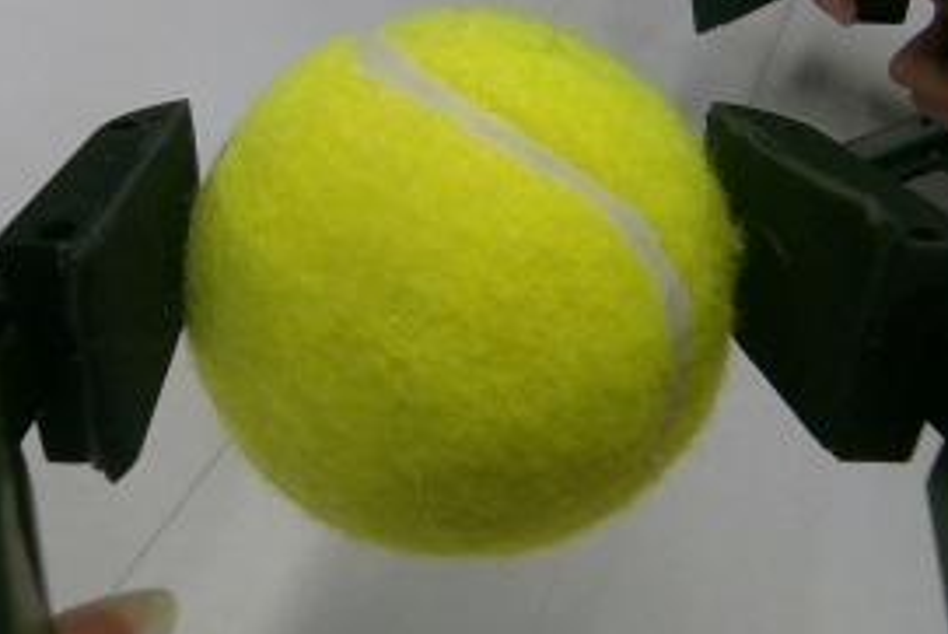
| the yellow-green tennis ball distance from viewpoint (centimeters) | 7.8 |
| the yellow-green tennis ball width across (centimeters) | 6.6 |
